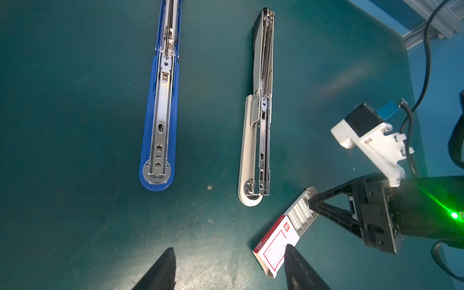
**Question:** In this photo, which way should my eyes move to go from the blue stapler at (160, 112) to the white stapler at (248, 145), left or right?
**Answer:** right

**Question:** Relative to the blue stapler at (160, 112), is steering to the right a move toward or away from it?
**Answer:** away from

